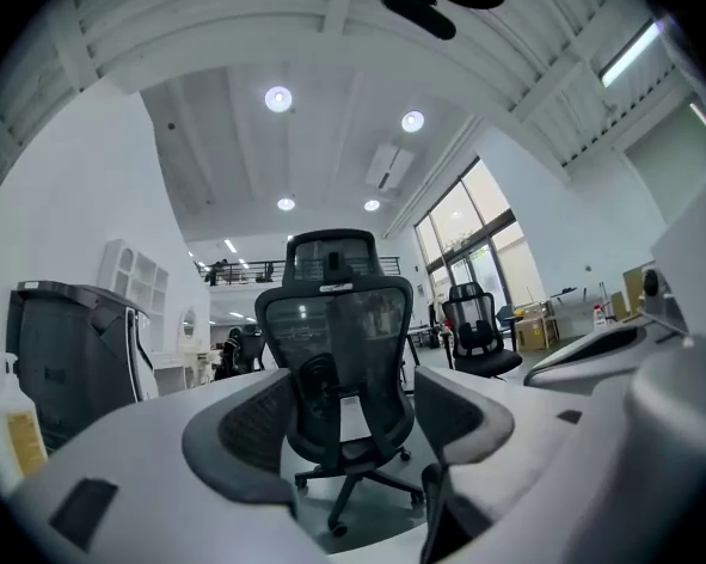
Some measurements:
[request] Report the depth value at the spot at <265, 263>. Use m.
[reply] 5.81 m
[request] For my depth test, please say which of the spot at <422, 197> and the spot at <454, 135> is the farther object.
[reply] the spot at <422, 197>
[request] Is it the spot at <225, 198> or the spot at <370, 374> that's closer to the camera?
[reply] the spot at <370, 374>
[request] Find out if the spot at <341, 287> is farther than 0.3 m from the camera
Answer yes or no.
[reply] yes
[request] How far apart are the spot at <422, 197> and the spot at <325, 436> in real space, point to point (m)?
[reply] 5.90 m
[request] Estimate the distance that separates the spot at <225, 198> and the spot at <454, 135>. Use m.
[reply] 6.71 m
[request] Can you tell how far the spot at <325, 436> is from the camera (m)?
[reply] 0.51 m
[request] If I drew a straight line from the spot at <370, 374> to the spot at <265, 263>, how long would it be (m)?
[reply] 6.12 m
